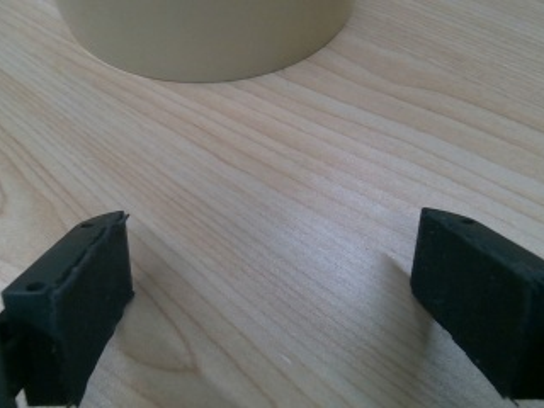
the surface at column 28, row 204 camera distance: 4.3 inches
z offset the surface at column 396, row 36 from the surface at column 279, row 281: 2.1 inches
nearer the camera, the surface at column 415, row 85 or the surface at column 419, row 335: the surface at column 419, row 335
